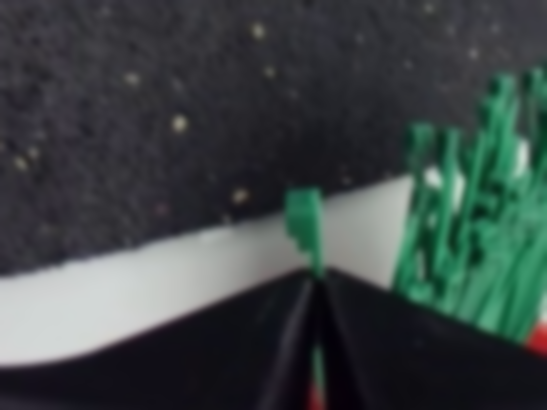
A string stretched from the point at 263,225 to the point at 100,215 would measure 0.079 metres.
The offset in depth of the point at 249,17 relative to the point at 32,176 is 0.042 metres.
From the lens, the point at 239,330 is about 0.073 metres away.
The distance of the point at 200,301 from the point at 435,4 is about 0.184 metres.
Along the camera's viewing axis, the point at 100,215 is 0.183 metres out.
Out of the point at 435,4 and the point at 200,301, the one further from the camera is the point at 435,4.
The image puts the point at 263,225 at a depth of 0.244 metres.
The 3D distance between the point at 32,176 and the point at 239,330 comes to 0.116 metres.
